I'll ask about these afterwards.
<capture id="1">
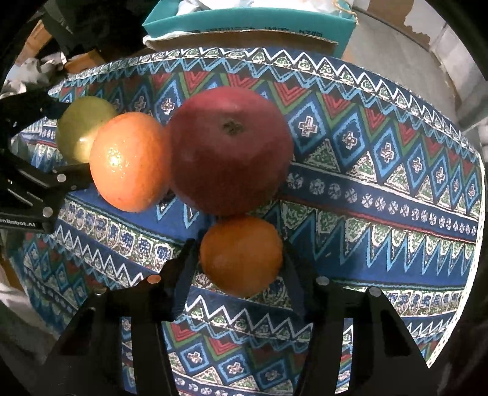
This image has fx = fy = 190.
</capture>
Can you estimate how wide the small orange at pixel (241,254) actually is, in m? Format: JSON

{"answer_m": 0.04}

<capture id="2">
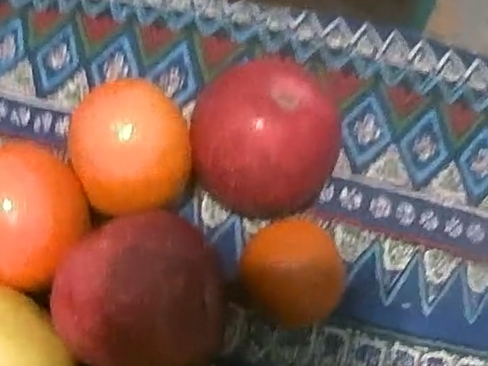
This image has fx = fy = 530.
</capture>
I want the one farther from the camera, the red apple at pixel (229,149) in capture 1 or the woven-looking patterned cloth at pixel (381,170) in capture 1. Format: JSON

{"answer": "woven-looking patterned cloth"}

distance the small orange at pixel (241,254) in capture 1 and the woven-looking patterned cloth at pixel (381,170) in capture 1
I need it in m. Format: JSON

{"answer_m": 0.12}

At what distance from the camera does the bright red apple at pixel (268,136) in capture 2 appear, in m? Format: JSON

{"answer_m": 0.21}

